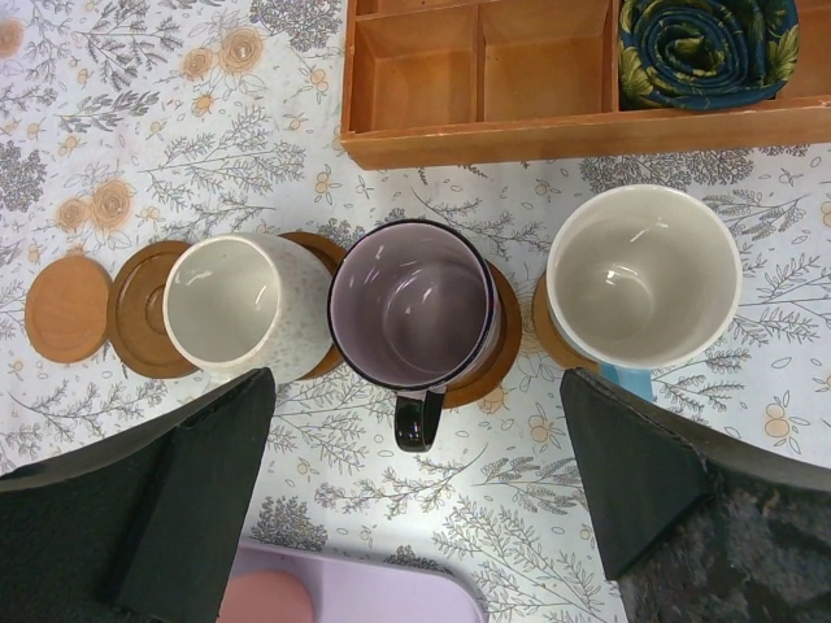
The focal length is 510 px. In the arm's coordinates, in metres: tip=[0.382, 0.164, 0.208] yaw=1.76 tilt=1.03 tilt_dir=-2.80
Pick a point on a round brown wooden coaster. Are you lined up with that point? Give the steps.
Round brown wooden coaster: pixel (483, 383)
Where the gripper would land if lowered vertically: (491, 383)
Error right in the picture: about -0.005 m
Error up in the picture: about 0.000 m
Picture right, in the arm's axes = (cos(yaw), sin(yaw)) = (cos(1.76), sin(1.76)) = (-0.188, 0.982)
Picture up, in the arm's axes = (-sin(yaw), cos(yaw)) = (-0.982, -0.188)
Move = error right * picture right + error up * picture up = -0.005 * (-0.188, 0.982) + 0.000 * (-0.982, -0.188) = (0.001, -0.005) m
New position = tip + move = (0.382, 0.164) + (0.001, -0.005) = (0.383, 0.159) m
Distance to move = sqrt(0.001^2 + (-0.005)^2) = 0.005 m
Lined up (within 0.02 m)? 0.005 < 0.02, so yes
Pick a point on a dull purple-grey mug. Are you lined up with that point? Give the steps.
Dull purple-grey mug: pixel (413, 299)
Where the gripper would land if lowered vertically: (491, 383)
Error right in the picture: about -0.052 m
Error up in the picture: about 0.057 m
Picture right, in the arm's axes = (cos(yaw), sin(yaw)) = (cos(1.76), sin(1.76)) = (-0.188, 0.982)
Picture up, in the arm's axes = (-sin(yaw), cos(yaw)) = (-0.982, -0.188)
Move = error right * picture right + error up * picture up = -0.052 * (-0.188, 0.982) + 0.057 * (-0.982, -0.188) = (-0.046, -0.062) m
New position = tip + move = (0.382, 0.164) + (-0.046, -0.062) = (0.336, 0.102) m
Distance to move = sqrt((-0.046)^2 + (-0.062)^2) = 0.077 m
Lined up (within 0.02 m)? 0.077 >= 0.02, so no
